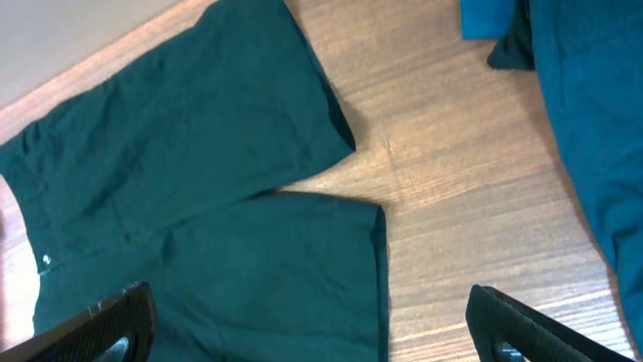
Q: would 0.4 metres of forward travel leave the gripper short of the blue garment near (485, 23)
Answer yes or no.
A: no
Q: What depth does the camera see the dark cloth near (146, 169) at (metres)?
A: 0.44 metres
Q: In this picture, the dark cloth near (146, 169) is left of the gripper or right?
A: left
Q: left/right distance from the fingertips to the blue garment near (485, 23)
Measure in metres.
A: right 0.17 metres
